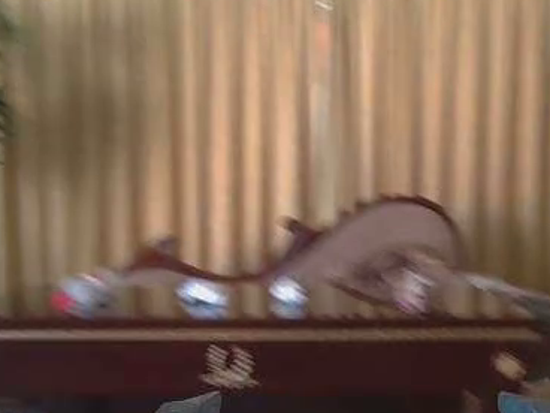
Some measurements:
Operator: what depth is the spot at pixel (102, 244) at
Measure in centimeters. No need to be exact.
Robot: 331 cm.
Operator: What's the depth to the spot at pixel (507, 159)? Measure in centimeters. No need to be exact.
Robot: 322 cm.
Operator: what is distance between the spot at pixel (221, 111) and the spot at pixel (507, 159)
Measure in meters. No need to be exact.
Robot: 1.61 m.
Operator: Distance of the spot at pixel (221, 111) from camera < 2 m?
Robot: Nope.
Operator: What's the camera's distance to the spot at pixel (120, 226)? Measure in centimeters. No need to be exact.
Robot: 330 cm.
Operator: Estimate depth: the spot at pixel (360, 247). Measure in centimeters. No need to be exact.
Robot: 262 cm.
